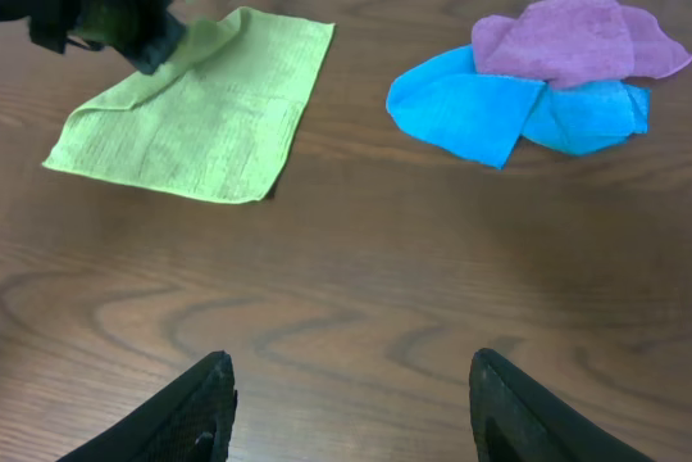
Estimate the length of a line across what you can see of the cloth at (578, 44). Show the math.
Real span ≈ 25.6 cm
Endpoints: (473, 44), (679, 44)
Span in the image = 679 - 473 = 206 px
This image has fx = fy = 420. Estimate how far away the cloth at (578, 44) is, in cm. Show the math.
Distance from the camera = focal length · real span / span in the image = 420 · 25.6 / 206 = 52.2 cm
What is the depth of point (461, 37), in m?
0.552
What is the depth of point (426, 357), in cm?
39.9
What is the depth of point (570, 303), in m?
0.409
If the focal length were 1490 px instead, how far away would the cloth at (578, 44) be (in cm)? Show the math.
Distance from the camera = focal length · real span / span in the image = 1490 · 25.6 / 206 = 185.2 cm
